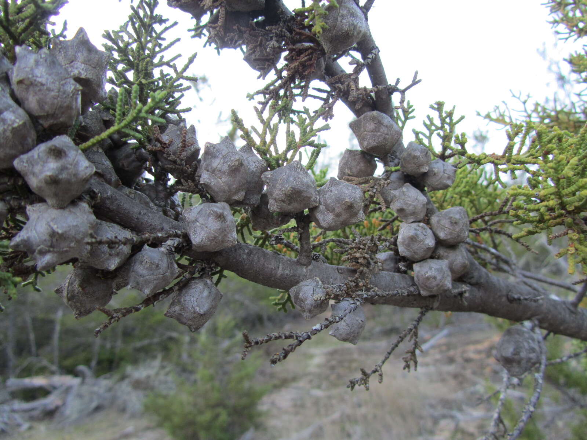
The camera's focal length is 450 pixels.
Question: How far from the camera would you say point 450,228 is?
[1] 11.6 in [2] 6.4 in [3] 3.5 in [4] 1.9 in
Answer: [1] 11.6 in

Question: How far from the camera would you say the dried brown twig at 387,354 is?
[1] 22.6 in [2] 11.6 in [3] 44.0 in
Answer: [2] 11.6 in

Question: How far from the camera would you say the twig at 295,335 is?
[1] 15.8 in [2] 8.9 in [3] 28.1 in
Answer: [2] 8.9 in

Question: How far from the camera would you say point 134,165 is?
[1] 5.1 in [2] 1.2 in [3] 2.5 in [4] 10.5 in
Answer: [4] 10.5 in

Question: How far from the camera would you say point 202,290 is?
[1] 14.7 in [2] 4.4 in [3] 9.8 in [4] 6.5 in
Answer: [3] 9.8 in

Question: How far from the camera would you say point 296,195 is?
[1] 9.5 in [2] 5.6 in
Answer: [1] 9.5 in

